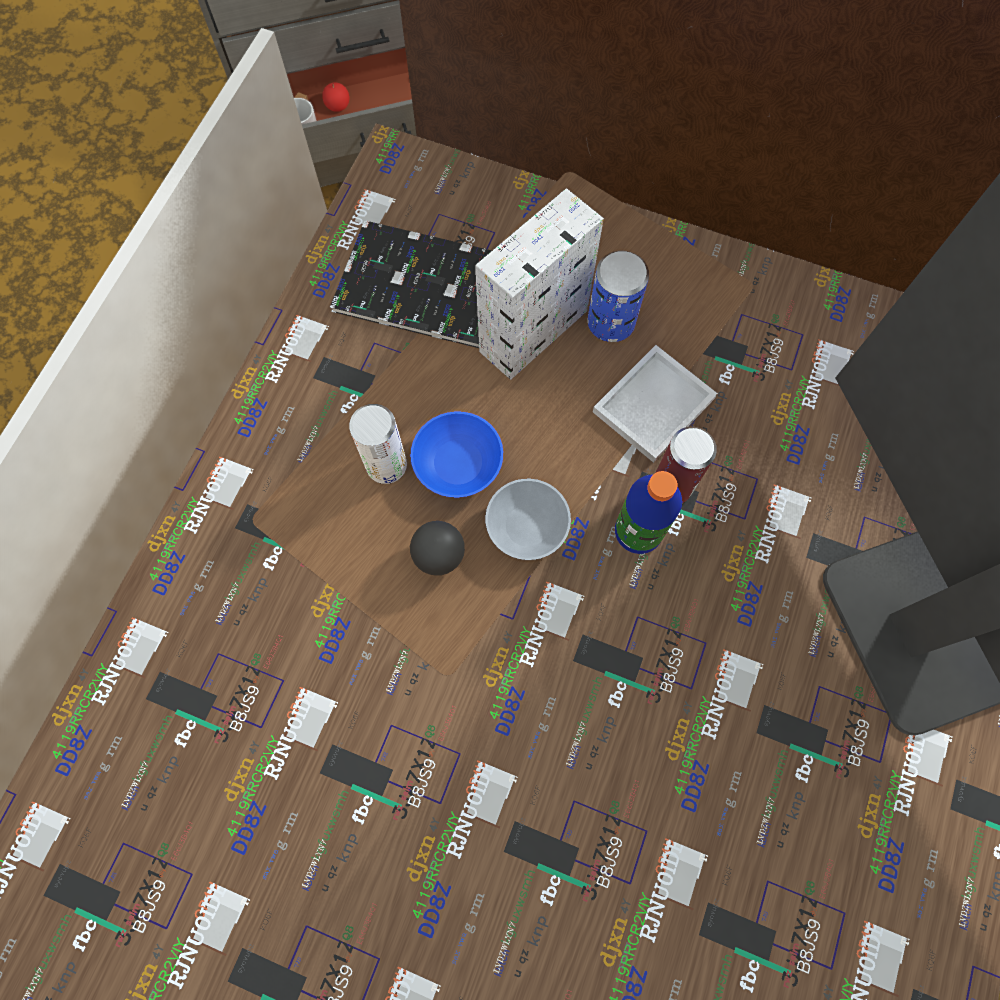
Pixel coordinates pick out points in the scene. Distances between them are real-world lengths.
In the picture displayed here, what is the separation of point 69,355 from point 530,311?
1.858ft

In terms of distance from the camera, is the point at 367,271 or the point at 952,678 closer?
the point at 952,678

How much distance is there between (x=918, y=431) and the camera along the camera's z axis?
2.930 ft

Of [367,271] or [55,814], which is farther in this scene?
[367,271]

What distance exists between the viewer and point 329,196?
2301 millimetres

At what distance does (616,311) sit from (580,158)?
443 millimetres

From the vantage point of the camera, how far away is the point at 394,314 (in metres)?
1.155

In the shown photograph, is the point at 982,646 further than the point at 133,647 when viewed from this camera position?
No

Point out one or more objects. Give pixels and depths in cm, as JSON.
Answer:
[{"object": "ball", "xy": [437, 548], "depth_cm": 99.0}, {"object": "bowl", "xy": [456, 454], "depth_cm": 109.6}]

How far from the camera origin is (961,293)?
0.766 metres

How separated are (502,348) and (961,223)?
52.7cm

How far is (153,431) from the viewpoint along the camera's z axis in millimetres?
1273

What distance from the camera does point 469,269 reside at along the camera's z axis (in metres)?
1.179

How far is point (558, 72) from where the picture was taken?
1241mm

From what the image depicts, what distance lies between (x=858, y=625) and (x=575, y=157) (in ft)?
2.825

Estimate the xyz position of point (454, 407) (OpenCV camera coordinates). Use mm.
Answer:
(-61, -123, 1122)

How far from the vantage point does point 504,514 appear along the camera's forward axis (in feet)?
3.495

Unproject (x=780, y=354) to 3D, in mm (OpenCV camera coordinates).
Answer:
(382, -198, 1149)
